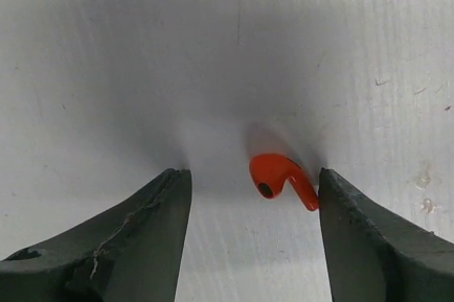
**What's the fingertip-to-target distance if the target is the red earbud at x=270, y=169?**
0.007 m

